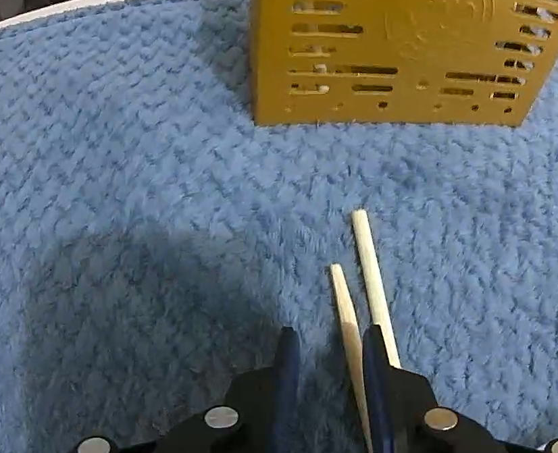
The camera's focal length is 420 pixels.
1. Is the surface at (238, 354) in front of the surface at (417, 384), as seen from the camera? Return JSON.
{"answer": false}
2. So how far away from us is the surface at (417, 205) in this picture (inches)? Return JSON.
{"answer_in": 6.8}
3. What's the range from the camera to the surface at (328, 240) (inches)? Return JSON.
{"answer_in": 6.4}
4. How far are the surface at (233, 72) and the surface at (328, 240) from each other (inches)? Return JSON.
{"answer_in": 4.6}
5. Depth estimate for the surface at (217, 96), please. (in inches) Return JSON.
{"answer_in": 8.2}
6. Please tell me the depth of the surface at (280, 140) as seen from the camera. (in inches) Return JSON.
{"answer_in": 7.5}
